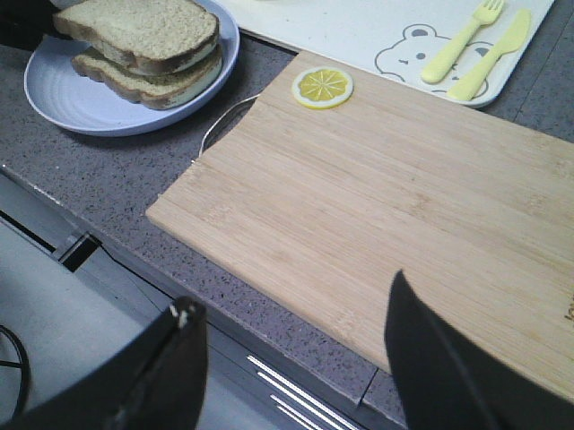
What is the position of the bread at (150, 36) in cm, measured from the camera along the axes x right, y up, z forward?

(-13.0, 16.3, 43.1)

